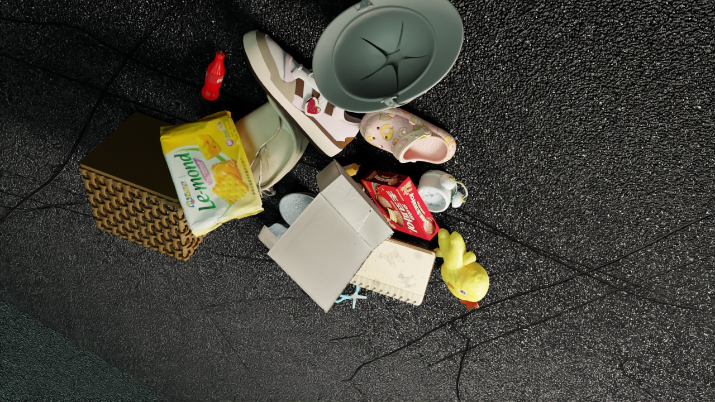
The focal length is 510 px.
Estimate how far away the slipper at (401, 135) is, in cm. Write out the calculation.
Edges: (363, 116), (449, 159)
Real size across the view ≈ 18.9 cm
Apparent size = √((449 − 363)² + (159 − 116)²) = 96 px
Distance = focal length × real size ÷ apparent size = 510 × 18.9 ÷ 96 = 100.4 cm
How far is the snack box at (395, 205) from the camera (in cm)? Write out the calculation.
Edges: (379, 171), (426, 240)
Real size across the view ≈ 18.4 cm
Apparent size = √((426 − 379)² + (240 − 171)²) = 83 px
Distance = focal length × real size ÷ apparent size = 510 × 18.4 ÷ 83 = 113.1 cm
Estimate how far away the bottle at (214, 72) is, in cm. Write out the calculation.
Edges: (221, 51), (208, 100)
Real size across the view ≈ 10.8 cm
Apparent size = √((221 − 208)² + (100 − 51)²) = 51 px
Distance = focal length × real size ÷ apparent size = 510 × 10.8 ÷ 51 = 108.0 cm
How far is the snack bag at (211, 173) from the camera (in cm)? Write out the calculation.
Edges: (168, 125), (205, 234)
Real size across the view ≈ 24.6 cm
Apparent size = √((205 − 168)² + (234 − 125)²) = 115 px
Distance = focal length × real size ÷ apparent size = 510 × 24.6 ÷ 115 = 109.1 cm
